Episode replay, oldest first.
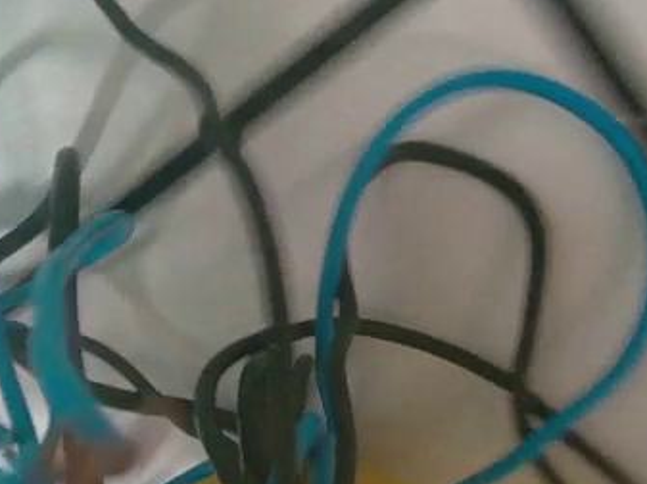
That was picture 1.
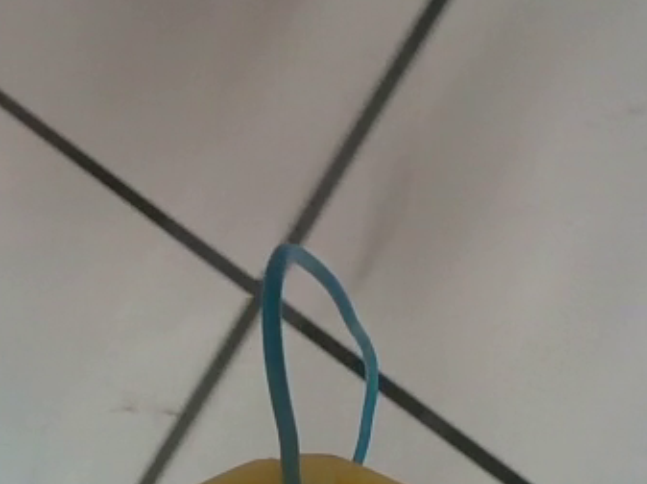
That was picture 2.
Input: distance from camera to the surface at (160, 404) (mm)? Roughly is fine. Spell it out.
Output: one hundred seventy-eight millimetres
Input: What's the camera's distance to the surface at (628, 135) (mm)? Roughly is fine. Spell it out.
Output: one hundred forty millimetres
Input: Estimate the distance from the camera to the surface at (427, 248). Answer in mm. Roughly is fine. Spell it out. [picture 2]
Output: one hundred fifty-four millimetres
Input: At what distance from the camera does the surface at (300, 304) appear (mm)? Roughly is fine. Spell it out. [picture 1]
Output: ninety-one millimetres
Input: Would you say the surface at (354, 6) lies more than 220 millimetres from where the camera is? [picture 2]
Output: no
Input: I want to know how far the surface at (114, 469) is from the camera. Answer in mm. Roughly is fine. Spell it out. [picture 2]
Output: one hundred eighty-five millimetres
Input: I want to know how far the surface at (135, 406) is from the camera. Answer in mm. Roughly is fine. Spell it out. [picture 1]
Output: one hundred four millimetres
